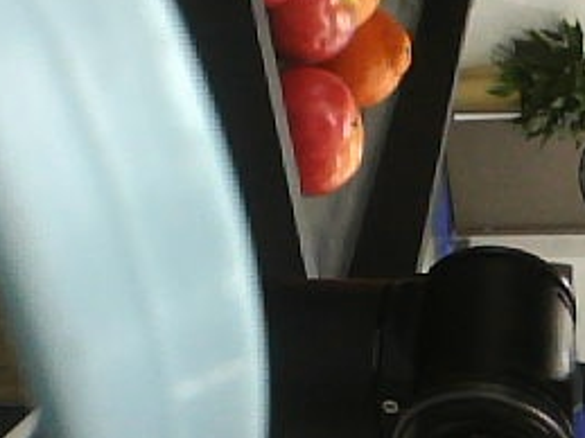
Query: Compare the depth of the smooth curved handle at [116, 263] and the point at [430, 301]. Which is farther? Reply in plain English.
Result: The point at [430, 301] is farther.
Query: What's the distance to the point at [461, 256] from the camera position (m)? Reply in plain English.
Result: The point at [461, 256] sits about 0.455 m away.
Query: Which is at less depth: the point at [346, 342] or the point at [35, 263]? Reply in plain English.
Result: Going with the point at [35, 263].
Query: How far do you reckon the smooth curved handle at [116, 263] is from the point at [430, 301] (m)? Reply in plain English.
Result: About 0.380 m apart.
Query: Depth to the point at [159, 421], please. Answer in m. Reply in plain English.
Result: About 0.083 m.
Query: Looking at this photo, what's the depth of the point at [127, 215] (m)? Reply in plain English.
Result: Somewhere near 0.068 m.
